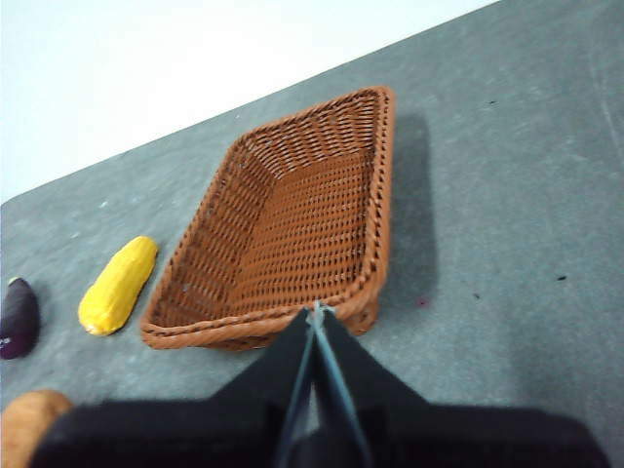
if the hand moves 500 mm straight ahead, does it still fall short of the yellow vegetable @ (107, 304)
no
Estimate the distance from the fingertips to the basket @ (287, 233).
It measures 29.2 cm.
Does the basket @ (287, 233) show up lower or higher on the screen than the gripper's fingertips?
The basket @ (287, 233) is higher in the camera image.
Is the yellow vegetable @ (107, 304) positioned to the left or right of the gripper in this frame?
I'd say left.
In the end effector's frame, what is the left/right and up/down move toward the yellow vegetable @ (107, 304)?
Move 20.5 cm to the left and 14.8 cm down.
